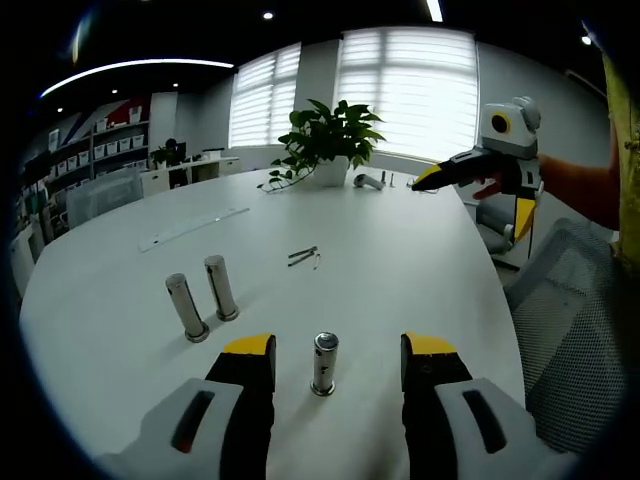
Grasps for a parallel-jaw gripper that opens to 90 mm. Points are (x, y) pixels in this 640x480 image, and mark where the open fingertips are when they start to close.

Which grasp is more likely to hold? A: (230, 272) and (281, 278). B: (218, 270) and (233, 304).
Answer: B

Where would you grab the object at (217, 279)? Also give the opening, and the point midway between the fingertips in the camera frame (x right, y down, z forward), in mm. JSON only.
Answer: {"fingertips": [[202, 282], [239, 290]], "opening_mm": 44, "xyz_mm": [-109, 41, 178]}

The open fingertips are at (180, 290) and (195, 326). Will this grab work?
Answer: Yes

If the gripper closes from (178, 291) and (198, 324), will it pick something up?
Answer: Yes

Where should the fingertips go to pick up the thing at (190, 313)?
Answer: [[158, 316], [214, 299]]

